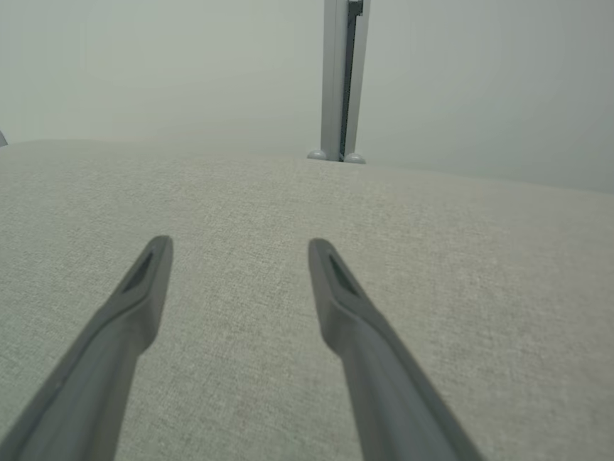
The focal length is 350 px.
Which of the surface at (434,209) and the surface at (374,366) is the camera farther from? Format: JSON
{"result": "surface at (434,209)"}
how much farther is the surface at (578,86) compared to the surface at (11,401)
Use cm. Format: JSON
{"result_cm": 36.7}
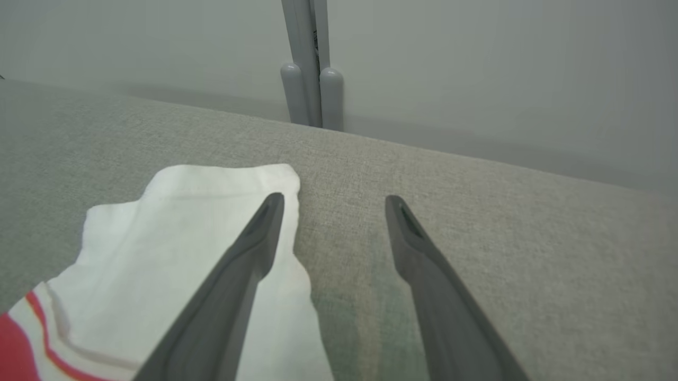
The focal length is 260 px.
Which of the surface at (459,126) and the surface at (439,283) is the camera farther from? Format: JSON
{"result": "surface at (459,126)"}
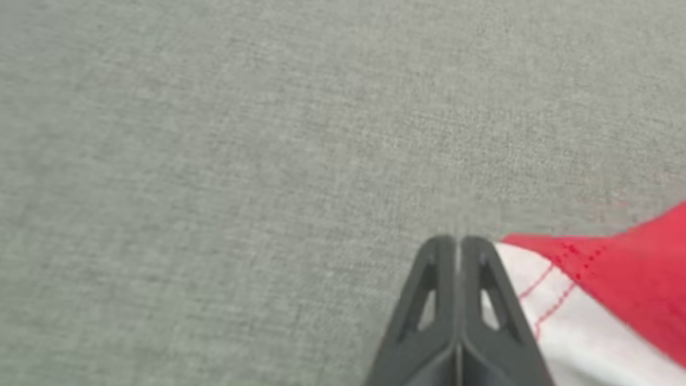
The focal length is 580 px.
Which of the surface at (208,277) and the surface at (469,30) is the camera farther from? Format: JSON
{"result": "surface at (469,30)"}
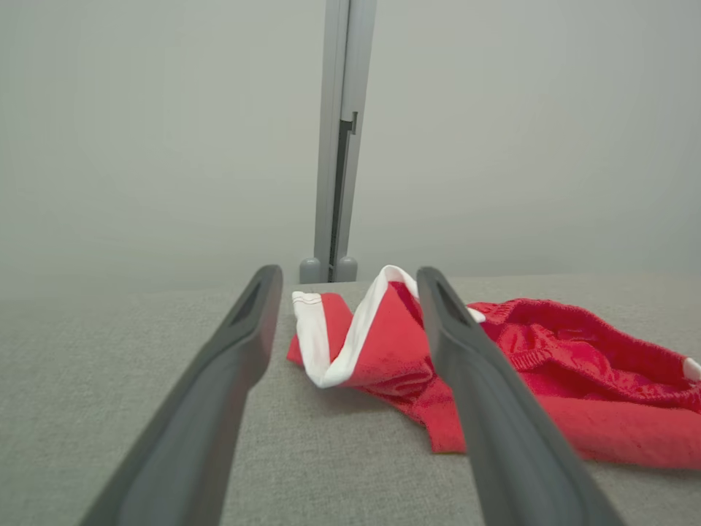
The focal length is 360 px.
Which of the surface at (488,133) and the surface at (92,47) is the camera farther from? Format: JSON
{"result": "surface at (488,133)"}
